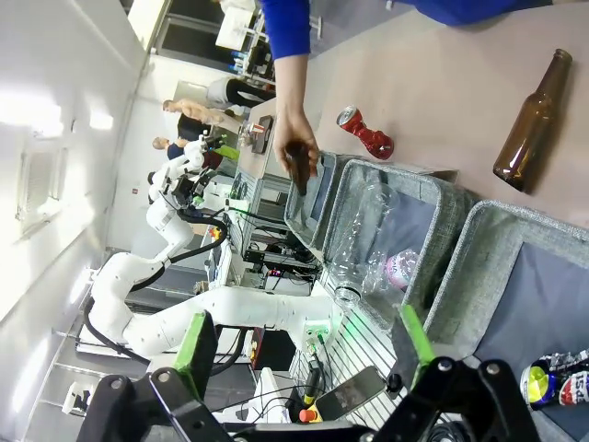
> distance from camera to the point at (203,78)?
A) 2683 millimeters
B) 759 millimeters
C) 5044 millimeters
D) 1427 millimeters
C) 5044 millimeters
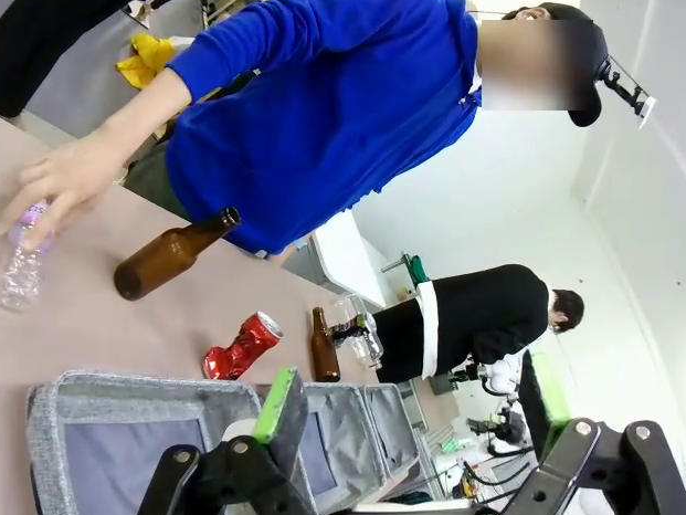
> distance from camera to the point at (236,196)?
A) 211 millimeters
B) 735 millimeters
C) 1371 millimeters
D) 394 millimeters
B) 735 millimeters
